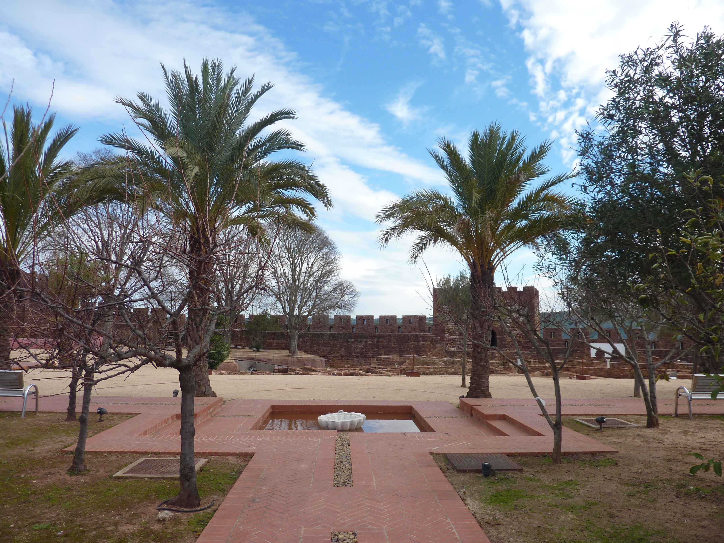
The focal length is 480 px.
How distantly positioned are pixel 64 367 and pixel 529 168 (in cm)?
929

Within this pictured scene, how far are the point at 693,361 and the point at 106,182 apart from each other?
16.8 m

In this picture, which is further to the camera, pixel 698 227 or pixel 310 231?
pixel 310 231

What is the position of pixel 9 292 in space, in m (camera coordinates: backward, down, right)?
(-2.80, 0.12, -2.07)

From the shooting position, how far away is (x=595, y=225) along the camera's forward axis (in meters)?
5.86

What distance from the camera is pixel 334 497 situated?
15.4 feet

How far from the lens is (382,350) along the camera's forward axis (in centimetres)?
2975

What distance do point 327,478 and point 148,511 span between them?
1819 mm

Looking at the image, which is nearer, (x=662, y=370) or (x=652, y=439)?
(x=652, y=439)

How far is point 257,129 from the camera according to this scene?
32.0 feet

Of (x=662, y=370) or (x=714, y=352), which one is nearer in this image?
(x=714, y=352)

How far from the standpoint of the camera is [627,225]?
5.38 meters

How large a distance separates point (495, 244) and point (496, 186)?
128 cm

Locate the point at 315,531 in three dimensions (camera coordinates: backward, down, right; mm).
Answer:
(-3951, 2156, -389)

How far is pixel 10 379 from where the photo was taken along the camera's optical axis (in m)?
8.27

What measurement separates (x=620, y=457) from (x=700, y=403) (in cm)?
589

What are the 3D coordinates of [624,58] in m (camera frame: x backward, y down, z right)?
(-5.79, -2.59, 3.20)

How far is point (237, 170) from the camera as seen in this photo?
952cm

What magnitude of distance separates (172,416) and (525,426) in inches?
238

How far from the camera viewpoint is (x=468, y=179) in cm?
1079

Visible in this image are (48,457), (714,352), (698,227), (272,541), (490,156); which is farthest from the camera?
(490,156)

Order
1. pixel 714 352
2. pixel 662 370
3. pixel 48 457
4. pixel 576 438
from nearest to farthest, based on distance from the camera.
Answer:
pixel 714 352 → pixel 48 457 → pixel 576 438 → pixel 662 370

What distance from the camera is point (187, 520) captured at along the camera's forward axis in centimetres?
419
